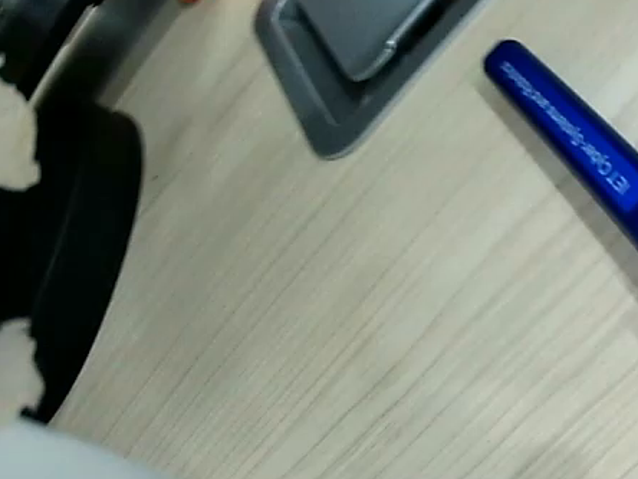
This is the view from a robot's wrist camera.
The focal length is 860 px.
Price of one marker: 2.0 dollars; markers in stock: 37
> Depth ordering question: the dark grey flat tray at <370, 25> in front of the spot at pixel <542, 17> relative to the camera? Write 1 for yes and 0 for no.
0
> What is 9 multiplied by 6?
9 multiplied by 6 is 54.
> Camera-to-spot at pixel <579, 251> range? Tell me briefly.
Looks like 15.8 centimetres.
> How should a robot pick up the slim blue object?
Grip it gently across its narrow width.
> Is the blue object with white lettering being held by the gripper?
No, the gripper isn't holding it; it is lying on the surface.
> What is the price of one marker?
One marker costs 2.0 dollars.
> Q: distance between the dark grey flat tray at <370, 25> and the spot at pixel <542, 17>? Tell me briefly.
About 7.0 centimetres.
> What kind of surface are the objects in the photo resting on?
They are resting on a pale surface with a wood-grain pattern.
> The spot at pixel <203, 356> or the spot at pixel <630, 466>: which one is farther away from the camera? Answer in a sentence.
That's the spot at pixel <203, 356>.
